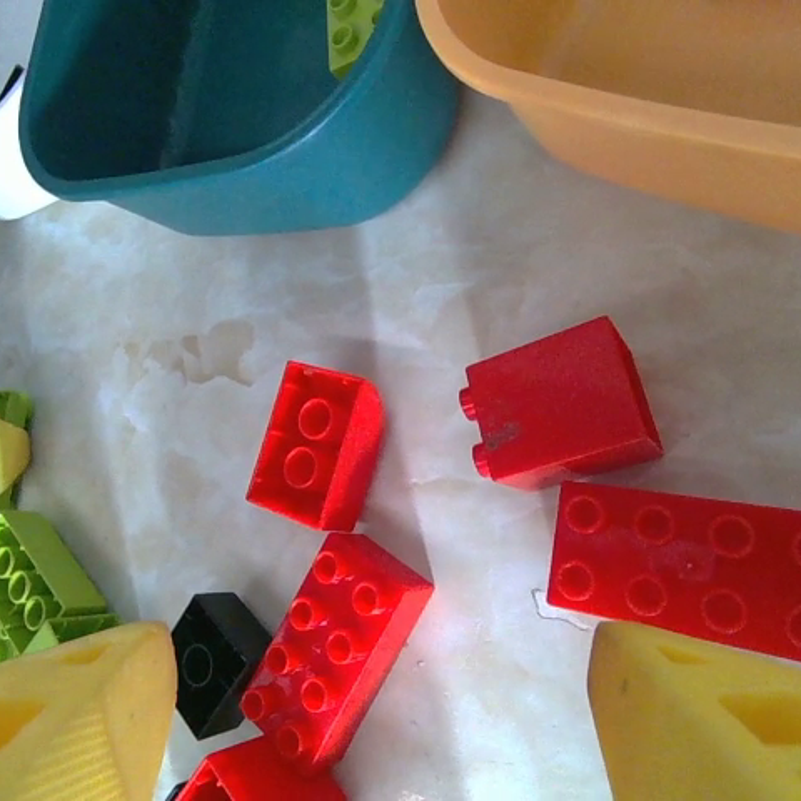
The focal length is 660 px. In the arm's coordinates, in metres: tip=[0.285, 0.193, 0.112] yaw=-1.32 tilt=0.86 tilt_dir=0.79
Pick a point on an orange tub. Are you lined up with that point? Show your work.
Orange tub: at (618, 107)
Spot straight below the gripper: (573, 620)
Gap right in the image ≈ 0.035 m
Gap up in the image ≈ 0.101 m
Image right, in the arm's axes = (cos(yaw), sin(yaw)) = (cos(-1.32), sin(-1.32)) = (0.248, -0.969)
Image up, in the arm's axes = (-sin(yaw), cos(yaw)) = (0.969, 0.248)
Move = gap right * image right + gap up * image up = 0.035 * (0.248, -0.969) + 0.101 * (0.969, 0.248) = (0.107, -0.009) m
Goal = tip + move = (0.285, 0.193) + (0.107, -0.009) = (0.392, 0.184) m
Distance to move = sqrt(0.107^2 + (-0.009)^2) = 0.107 m
Lined up (within 0.02 m)? 0.107 >= 0.02, so no
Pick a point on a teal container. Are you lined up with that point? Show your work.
Teal container: at (199, 115)
Spot straight below the gripper: (573, 620)
Gap right in the image ≈ -0.144 m
Gap up in the image ≈ 0.210 m
Image right, in the arm's axes = (cos(yaw), sin(yaw)) = (cos(-1.32), sin(-1.32)) = (0.248, -0.969)
Image up, in the arm's axes = (-sin(yaw), cos(yaw)) = (0.969, 0.248)
Move = gap right * image right + gap up * image up = -0.144 * (0.248, -0.969) + 0.210 * (0.969, 0.248) = (0.168, 0.192) m
Goal = tip + move = (0.285, 0.193) + (0.168, 0.192) = (0.453, 0.385) m
Distance to move = sqrt(0.168^2 + 0.192^2) = 0.255 m
Lined up (within 0.02 m)? 0.255 >= 0.02, so no
